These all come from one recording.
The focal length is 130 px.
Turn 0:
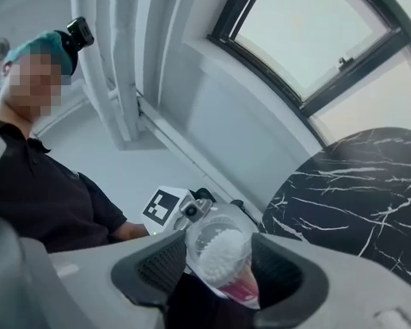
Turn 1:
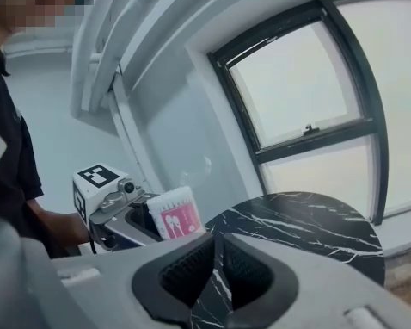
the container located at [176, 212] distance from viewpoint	12 cm
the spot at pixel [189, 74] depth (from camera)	71 cm
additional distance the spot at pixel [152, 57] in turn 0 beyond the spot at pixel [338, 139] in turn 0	15 cm
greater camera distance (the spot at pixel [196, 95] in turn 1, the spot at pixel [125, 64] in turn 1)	the spot at pixel [125, 64] in turn 1
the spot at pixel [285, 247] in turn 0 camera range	6 cm
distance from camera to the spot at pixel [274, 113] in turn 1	82 cm
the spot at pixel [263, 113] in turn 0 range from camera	66 cm
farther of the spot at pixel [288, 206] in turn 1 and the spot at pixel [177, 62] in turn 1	the spot at pixel [177, 62] in turn 1
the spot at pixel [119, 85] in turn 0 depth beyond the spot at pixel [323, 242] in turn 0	51 cm
